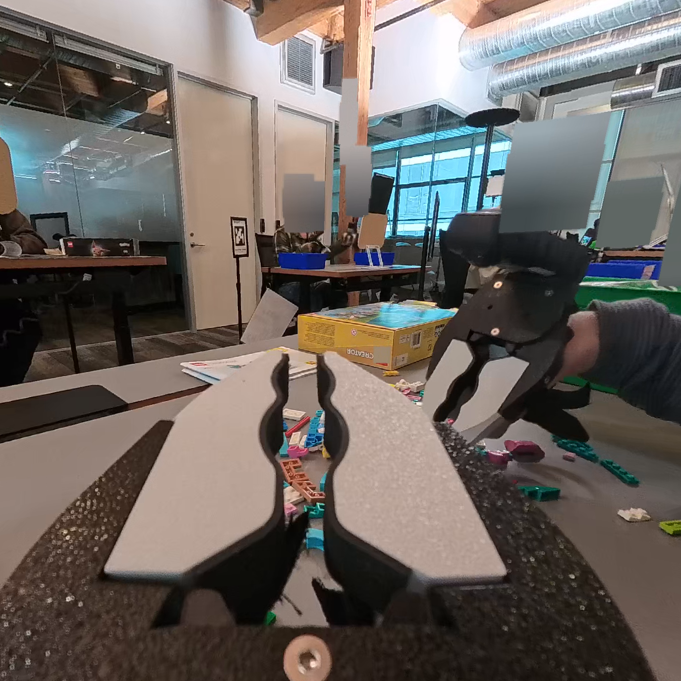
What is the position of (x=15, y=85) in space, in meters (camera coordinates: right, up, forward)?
(-2.381, 1.833, 2.933)

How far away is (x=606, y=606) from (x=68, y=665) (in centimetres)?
7.6

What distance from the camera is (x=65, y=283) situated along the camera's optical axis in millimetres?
1415

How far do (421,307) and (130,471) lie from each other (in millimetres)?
747

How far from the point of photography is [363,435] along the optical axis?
0.090 metres

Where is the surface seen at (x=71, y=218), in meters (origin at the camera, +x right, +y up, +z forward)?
(-2.269, 0.992, 3.285)

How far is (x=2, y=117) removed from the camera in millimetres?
2887

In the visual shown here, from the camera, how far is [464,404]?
0.331 m

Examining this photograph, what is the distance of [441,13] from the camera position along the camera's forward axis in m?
4.620

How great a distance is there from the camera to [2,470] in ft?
0.907

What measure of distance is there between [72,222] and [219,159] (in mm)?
1641

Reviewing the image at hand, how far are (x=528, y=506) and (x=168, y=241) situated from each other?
14.395ft

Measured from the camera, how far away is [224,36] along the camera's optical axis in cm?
410.3

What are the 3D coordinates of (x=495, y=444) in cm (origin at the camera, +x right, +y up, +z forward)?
(13.9, -9.8, 37.0)

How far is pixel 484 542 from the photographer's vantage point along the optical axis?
0.067 meters

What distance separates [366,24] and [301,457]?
4.291 meters

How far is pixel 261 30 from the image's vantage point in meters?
4.312
